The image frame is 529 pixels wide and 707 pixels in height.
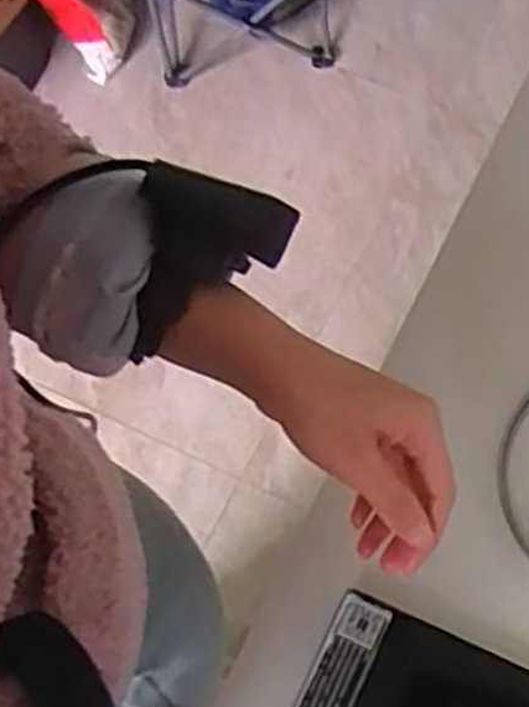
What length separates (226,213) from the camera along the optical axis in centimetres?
41.5

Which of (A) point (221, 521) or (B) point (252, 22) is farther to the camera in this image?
(B) point (252, 22)

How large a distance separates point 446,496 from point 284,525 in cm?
94.6

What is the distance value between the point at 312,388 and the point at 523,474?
23.8 cm

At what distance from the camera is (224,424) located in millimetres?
1401

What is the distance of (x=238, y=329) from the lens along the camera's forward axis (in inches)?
16.32

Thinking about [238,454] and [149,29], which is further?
[149,29]

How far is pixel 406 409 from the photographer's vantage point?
0.421 meters

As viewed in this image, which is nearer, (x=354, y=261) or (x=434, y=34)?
(x=354, y=261)

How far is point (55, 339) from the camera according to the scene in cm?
42.3

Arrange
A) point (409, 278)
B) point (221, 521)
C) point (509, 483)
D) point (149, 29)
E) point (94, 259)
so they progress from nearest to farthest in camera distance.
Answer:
point (94, 259) < point (509, 483) < point (221, 521) < point (409, 278) < point (149, 29)

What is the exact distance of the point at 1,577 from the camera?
1.136 ft

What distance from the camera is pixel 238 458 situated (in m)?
1.382

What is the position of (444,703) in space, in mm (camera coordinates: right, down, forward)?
(232, 450, 1158)

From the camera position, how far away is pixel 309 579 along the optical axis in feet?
3.255

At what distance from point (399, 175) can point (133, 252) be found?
118.3 centimetres

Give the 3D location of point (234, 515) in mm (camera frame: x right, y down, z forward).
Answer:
(-42, 238, 1348)

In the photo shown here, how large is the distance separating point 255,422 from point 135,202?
3.292ft

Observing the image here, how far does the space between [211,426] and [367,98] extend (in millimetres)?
665

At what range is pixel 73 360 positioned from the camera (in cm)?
43.1

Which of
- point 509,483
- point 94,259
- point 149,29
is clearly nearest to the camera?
point 94,259

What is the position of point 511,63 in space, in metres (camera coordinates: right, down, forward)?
(0.437, -0.512, 1.588)
